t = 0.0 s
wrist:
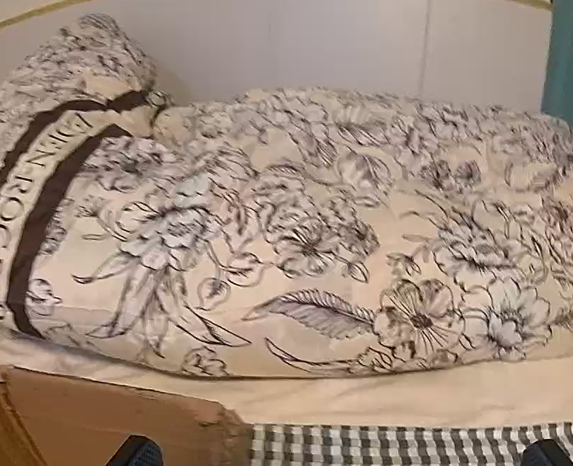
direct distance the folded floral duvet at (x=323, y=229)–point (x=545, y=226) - 30.5 cm
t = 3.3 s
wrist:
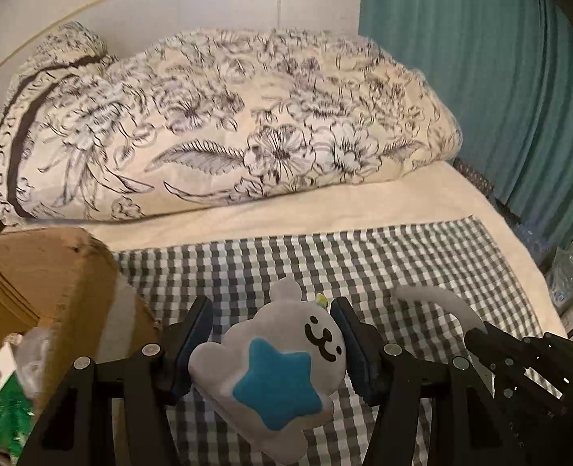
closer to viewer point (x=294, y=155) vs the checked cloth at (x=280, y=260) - the checked cloth at (x=280, y=260)
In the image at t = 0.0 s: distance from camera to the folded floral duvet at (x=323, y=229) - 48.7 cm
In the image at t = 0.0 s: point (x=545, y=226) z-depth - 51.5 cm
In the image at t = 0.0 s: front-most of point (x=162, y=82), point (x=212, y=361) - point (x=212, y=361)
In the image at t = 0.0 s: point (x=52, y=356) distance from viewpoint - 53.1 cm
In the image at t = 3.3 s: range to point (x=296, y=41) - 47.5 cm
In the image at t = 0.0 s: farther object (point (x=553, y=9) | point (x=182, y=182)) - point (x=553, y=9)
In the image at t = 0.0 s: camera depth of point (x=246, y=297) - 44.9 cm
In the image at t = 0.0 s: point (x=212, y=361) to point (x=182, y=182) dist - 21.4 cm
